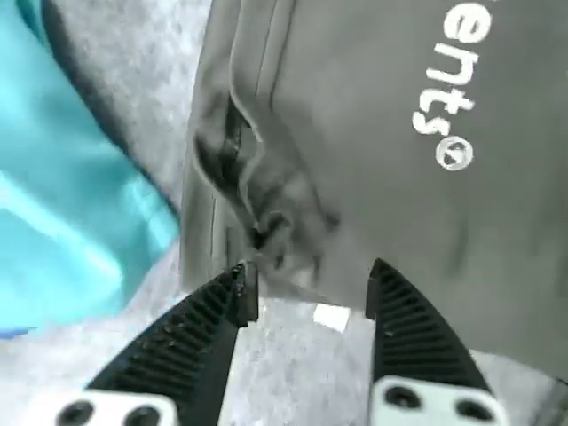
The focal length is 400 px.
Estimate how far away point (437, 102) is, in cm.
15.3
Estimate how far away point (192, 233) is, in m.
0.16
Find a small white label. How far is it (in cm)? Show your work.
Location: (333, 318)
Edge pixels: (315, 309), (347, 321)
Size in the image = √((347 − 315)² + (321 − 309)²) = 34 px
Actual size ≈ 1.7 cm
Distance = focal length × actual size / size in the image = 400 × 1.7 / 34 = 20.0 cm
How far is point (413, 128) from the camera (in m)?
0.15
